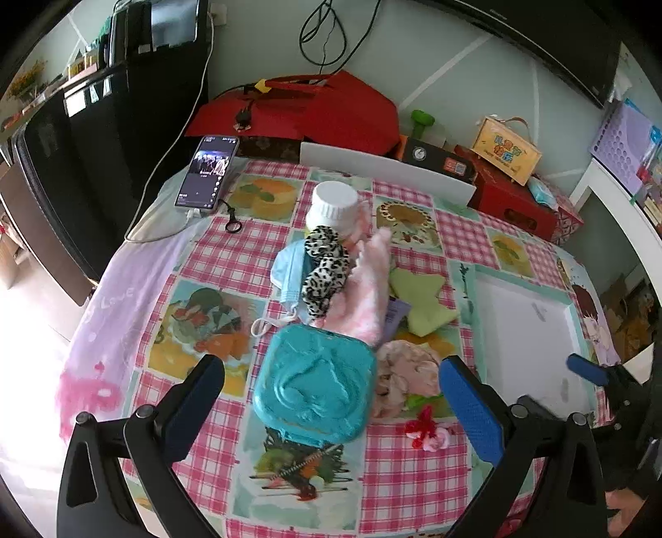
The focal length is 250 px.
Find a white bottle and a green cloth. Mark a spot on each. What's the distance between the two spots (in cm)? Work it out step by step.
White bottle: pixel (334, 208), depth ~ 25.3 cm
Green cloth: pixel (419, 290), depth ~ 31.3 cm
Difference in the image plane ~ 14.0 cm
Depth difference = 31.3 - 25.3 = 6.0 cm
Total distance = sqrt(difference in the image plane**2 + depth difference**2) = sqrt(14.0**2 + 6.0**2) = 15.2 cm
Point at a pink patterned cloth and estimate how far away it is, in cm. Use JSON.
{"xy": [357, 311], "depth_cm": 25.3}
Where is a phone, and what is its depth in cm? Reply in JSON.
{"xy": [212, 157], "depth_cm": 37.0}
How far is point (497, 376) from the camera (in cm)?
26.3
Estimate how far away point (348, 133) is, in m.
0.455
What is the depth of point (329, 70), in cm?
53.9
